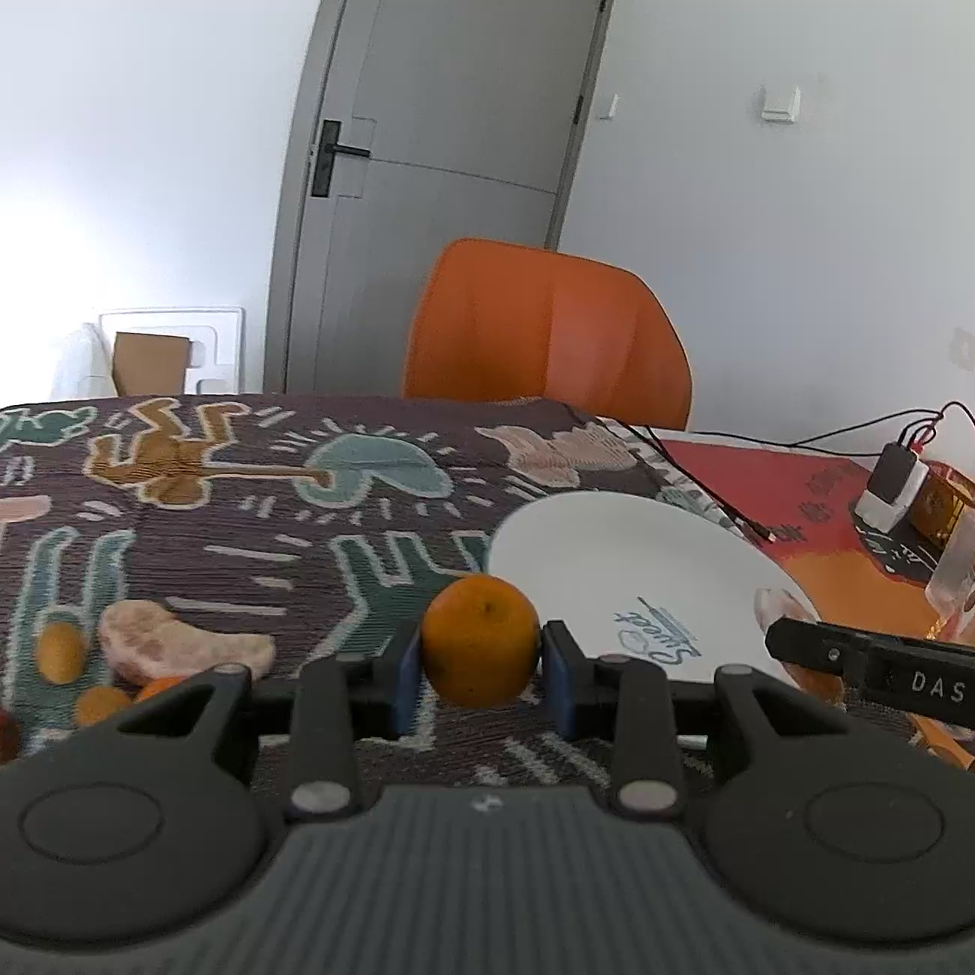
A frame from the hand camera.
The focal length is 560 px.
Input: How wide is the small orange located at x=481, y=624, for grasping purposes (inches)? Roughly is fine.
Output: I'd say 1 in.
